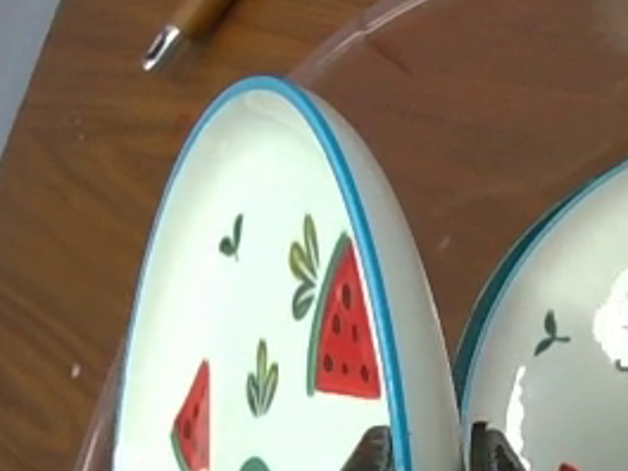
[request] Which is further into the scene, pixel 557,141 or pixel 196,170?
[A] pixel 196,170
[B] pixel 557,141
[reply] B
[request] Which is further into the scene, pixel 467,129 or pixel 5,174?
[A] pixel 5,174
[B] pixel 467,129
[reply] A
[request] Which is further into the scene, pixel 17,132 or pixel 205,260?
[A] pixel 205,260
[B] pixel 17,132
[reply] B
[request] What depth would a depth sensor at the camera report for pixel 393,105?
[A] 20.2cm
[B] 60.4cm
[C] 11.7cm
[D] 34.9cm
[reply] D
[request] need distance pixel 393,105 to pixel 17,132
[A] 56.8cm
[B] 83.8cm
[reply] A
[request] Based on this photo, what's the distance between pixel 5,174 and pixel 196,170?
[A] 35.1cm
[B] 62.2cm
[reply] B
